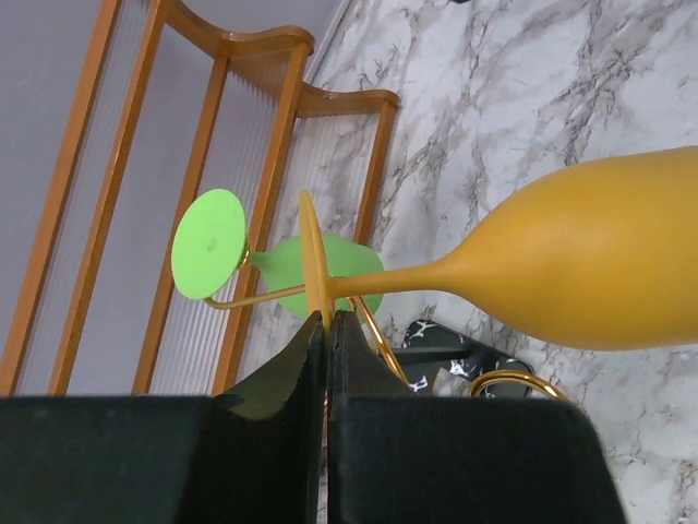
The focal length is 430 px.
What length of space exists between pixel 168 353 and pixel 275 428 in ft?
1.681

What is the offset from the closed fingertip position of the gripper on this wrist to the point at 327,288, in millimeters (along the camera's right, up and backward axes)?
(-2, 11, -1)

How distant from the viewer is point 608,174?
0.158 meters

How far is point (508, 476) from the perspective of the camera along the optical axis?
30 millimetres

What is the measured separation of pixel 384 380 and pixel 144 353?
485mm

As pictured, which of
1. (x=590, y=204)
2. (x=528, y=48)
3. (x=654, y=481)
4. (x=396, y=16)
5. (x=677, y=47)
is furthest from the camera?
(x=396, y=16)

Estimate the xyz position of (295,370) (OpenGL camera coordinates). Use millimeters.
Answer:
(-12, -22, -91)

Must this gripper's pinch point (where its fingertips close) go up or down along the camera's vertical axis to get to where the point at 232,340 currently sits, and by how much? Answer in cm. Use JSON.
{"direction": "down", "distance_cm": 5.4}

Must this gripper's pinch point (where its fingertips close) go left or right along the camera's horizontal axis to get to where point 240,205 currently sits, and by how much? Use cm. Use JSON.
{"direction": "left", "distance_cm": 6.4}

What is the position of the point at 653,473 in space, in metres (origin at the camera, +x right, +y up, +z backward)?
(0.261, -0.178, -0.367)

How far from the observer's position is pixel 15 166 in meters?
0.447

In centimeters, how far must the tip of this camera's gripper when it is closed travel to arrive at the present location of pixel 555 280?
8.2

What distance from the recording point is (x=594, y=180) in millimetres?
156

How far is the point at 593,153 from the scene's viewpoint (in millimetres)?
437

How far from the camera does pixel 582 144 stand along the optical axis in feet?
1.453

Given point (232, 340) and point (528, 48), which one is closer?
point (232, 340)

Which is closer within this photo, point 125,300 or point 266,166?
point 266,166

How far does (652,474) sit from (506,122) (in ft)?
1.233

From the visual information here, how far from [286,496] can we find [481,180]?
477 mm

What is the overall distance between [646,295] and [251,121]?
1.799 ft

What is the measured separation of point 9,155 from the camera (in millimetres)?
440

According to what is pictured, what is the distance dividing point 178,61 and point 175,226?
0.195 m

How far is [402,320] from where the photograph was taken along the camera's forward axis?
1.675 ft

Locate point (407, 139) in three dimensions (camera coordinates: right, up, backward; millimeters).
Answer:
(70, 166, -552)

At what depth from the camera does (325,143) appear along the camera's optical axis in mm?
619

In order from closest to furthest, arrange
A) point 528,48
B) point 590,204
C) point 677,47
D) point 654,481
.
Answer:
1. point 590,204
2. point 654,481
3. point 677,47
4. point 528,48

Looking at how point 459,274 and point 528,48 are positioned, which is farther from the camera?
point 528,48
